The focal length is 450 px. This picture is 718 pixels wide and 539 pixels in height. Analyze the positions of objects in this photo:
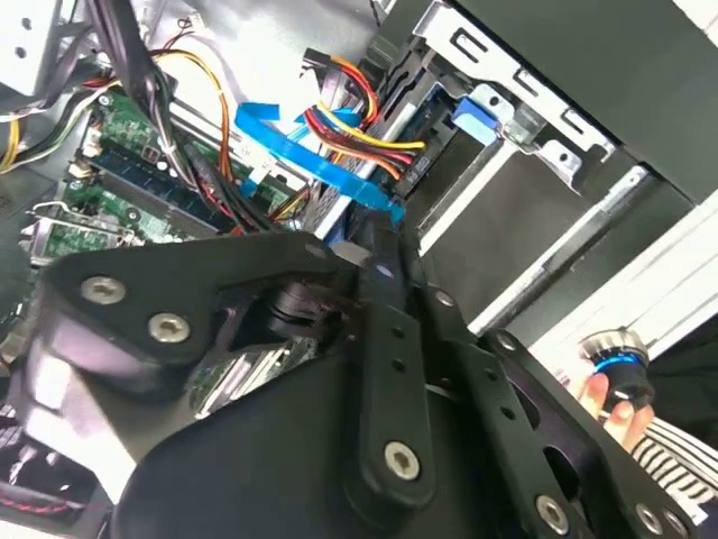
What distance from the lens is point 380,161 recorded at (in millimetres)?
170

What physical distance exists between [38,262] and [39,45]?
24.3 centimetres

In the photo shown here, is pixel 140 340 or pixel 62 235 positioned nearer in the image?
pixel 140 340

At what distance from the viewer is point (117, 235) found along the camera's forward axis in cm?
34.0

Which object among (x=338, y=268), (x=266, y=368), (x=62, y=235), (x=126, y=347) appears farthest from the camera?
(x=266, y=368)

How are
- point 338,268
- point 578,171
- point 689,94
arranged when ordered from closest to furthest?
point 338,268
point 689,94
point 578,171

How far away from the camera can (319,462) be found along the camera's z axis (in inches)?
2.56

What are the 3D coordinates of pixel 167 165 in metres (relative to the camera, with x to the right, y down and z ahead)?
(-0.132, -0.071, 0.310)

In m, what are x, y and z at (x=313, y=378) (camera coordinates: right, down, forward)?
(-0.008, 0.020, 0.078)

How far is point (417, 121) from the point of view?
0.175 meters

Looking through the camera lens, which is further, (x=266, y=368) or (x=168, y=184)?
(x=266, y=368)

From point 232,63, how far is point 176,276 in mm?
259

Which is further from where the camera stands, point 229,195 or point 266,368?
point 266,368

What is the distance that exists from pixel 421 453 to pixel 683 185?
151mm

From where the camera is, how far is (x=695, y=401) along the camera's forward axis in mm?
660

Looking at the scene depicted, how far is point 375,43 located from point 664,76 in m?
0.091

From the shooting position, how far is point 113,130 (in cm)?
30.4

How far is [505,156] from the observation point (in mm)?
170

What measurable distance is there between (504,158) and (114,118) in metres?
0.262

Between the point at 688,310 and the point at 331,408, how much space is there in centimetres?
45.9

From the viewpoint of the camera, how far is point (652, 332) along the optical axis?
1.394ft

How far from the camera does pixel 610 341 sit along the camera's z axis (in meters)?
0.417

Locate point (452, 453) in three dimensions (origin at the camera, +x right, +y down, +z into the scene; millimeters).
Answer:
(17, 33, 78)
